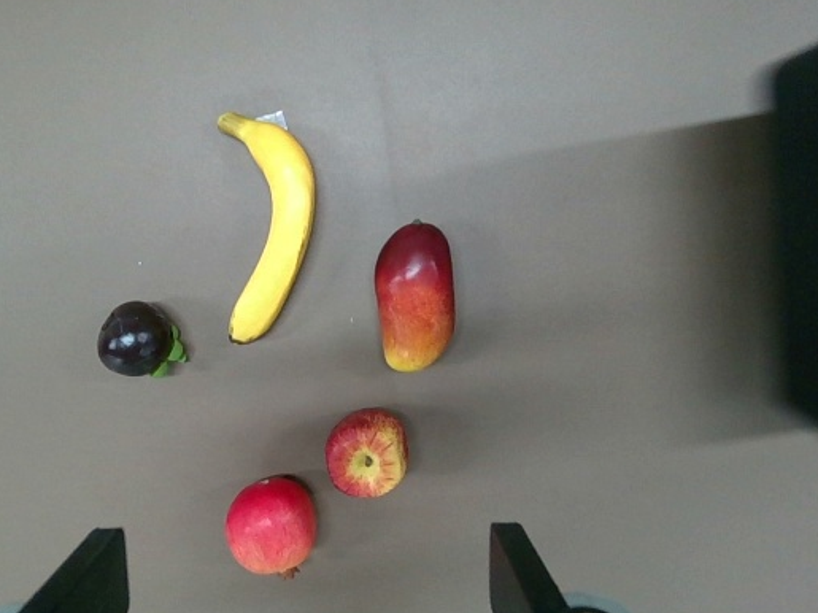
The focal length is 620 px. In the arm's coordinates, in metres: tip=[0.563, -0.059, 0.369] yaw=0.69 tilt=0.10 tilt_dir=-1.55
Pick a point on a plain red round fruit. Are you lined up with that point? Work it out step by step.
Plain red round fruit: pixel (270, 518)
Going straight down, the gripper lands at: (365, 307)
Error right in the picture ~ -0.080 m
Error up in the picture ~ -0.164 m
Picture right, in the arm's axes = (cos(yaw), sin(yaw)) = (cos(0.69), sin(0.69)) = (0.771, 0.637)
Picture up, in the arm's axes = (-sin(yaw), cos(yaw)) = (-0.637, 0.771)
Move = error right * picture right + error up * picture up = -0.080 * (0.771, 0.637) + (-0.164) * (-0.637, 0.771) = (0.043, -0.177) m
Goal = tip + move = (0.563, -0.059) + (0.043, -0.177) = (0.606, -0.236) m
Length of the move = sqrt(0.043**2 + (-0.177)**2) = 0.182 m
Lined up (within 0.02 m)? 0.182 >= 0.02, so no
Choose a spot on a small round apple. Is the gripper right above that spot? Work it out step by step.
Small round apple: pixel (366, 447)
Going straight down, the gripper lands at: (365, 307)
Error right in the picture ~ 0.001 m
Error up in the picture ~ -0.103 m
Picture right, in the arm's axes = (cos(yaw), sin(yaw)) = (cos(0.69), sin(0.69)) = (0.771, 0.637)
Picture up, in the arm's axes = (-sin(yaw), cos(yaw)) = (-0.637, 0.771)
Move = error right * picture right + error up * picture up = 0.001 * (0.771, 0.637) + (-0.103) * (-0.637, 0.771) = (0.066, -0.079) m
Goal = tip + move = (0.563, -0.059) + (0.066, -0.079) = (0.629, -0.138) m
Length of the move = sqrt(0.066**2 + (-0.079)**2) = 0.103 m
Lined up (within 0.02 m)? 0.103 >= 0.02, so no
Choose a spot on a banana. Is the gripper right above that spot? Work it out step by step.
Banana: pixel (273, 148)
Going straight down, the gripper lands at: (365, 307)
Error right in the picture ~ -0.070 m
Error up in the picture ~ 0.134 m
Picture right, in the arm's axes = (cos(yaw), sin(yaw)) = (cos(0.69), sin(0.69)) = (0.771, 0.637)
Picture up, in the arm's axes = (-sin(yaw), cos(yaw)) = (-0.637, 0.771)
Move = error right * picture right + error up * picture up = -0.070 * (0.771, 0.637) + 0.134 * (-0.637, 0.771) = (-0.139, 0.059) m
Goal = tip + move = (0.563, -0.059) + (-0.139, 0.059) = (0.424, 0.000) m
Length of the move = sqrt((-0.139)**2 + 0.059**2) = 0.151 m
Lined up (within 0.02 m)? 0.151 >= 0.02, so no
